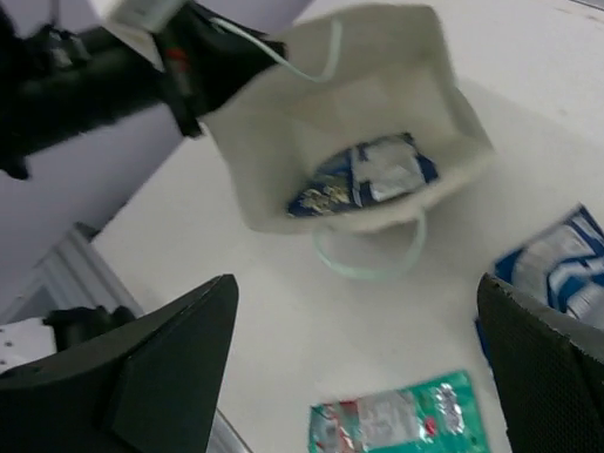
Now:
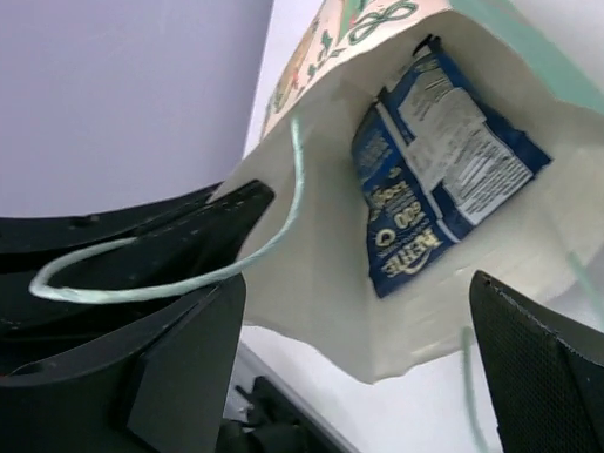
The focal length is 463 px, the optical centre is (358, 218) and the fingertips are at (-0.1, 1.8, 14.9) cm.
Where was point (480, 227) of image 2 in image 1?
[380, 203]
